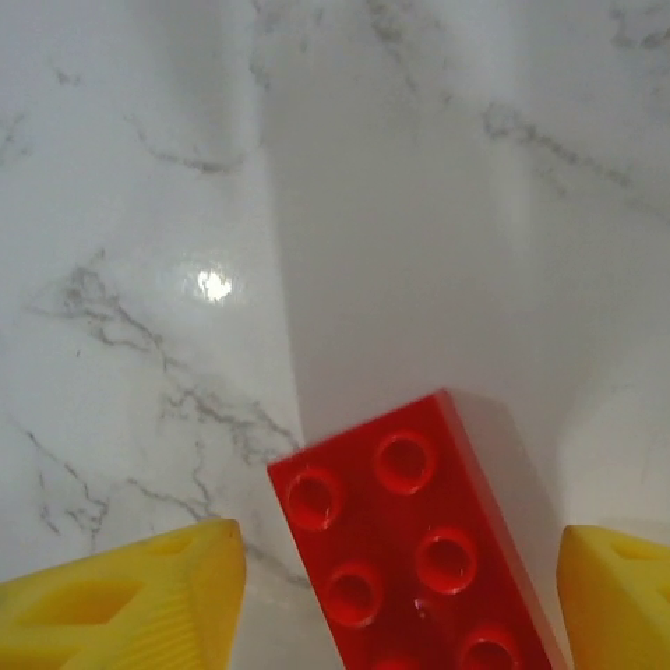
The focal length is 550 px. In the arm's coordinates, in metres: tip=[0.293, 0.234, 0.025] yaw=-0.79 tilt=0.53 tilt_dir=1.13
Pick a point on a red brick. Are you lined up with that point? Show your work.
Red brick: pixel (406, 566)
Spot straight below the gripper: (402, 551)
Error right in the image ~ 0.003 m
Error up in the image ~ 0.000 m
Image right, in the arm's axes = (cos(yaw), sin(yaw)) = (cos(-0.79), sin(-0.79)) = (0.704, -0.710)
Image up, in the arm's axes = (-sin(yaw), cos(yaw)) = (0.710, 0.704)
Move = error right * image right + error up * image up = 0.003 * (0.704, -0.710) + 0.000 * (0.710, 0.704) = (0.002, -0.002) m
Target = tip + move = (0.293, 0.234) + (0.002, -0.002) = (0.295, 0.232) m
Length of the move = sqrt(0.002**2 + (-0.002)**2) = 0.003 m
Lined up (within 0.02 m)? 0.003 < 0.02, so yes
